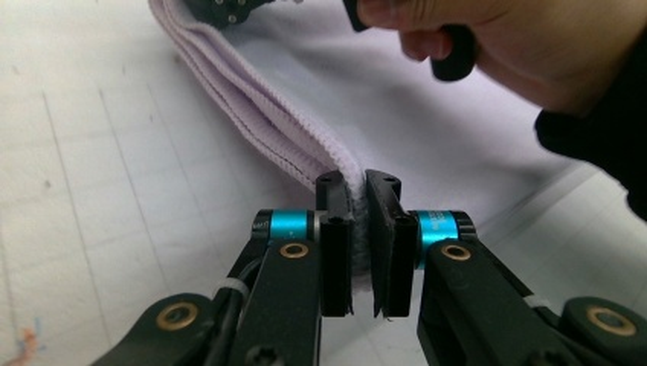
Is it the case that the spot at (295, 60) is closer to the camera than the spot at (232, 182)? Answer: no
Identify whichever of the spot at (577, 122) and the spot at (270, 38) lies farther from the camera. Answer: the spot at (270, 38)
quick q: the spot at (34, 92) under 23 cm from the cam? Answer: yes
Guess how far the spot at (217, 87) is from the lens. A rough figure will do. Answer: 15 cm
